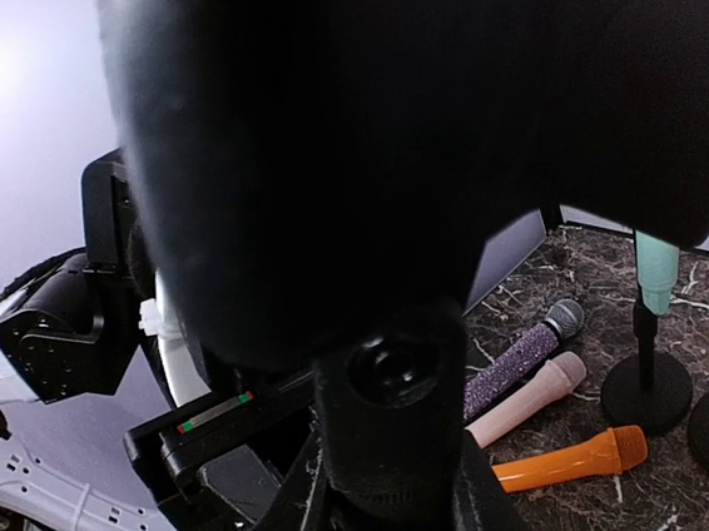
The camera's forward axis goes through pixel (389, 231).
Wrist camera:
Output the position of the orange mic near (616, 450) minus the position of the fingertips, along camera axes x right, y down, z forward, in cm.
21.4, 15.4, 23.6
